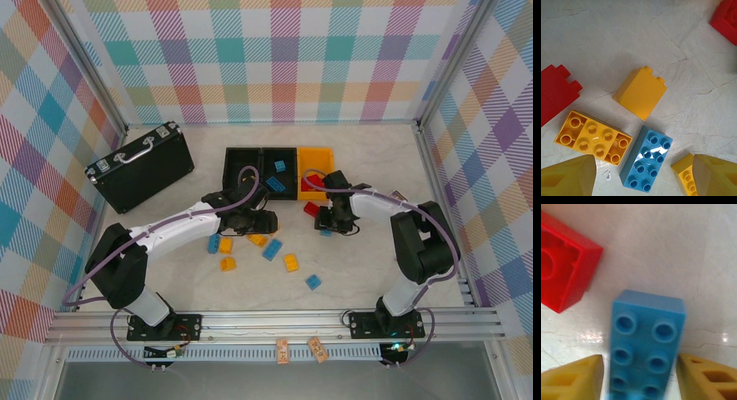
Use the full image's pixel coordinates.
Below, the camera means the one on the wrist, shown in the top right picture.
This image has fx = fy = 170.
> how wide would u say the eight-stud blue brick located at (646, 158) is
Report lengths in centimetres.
3.6cm.
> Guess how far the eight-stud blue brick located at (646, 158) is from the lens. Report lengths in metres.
0.164m.
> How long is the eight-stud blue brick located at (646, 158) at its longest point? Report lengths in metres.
0.062m.
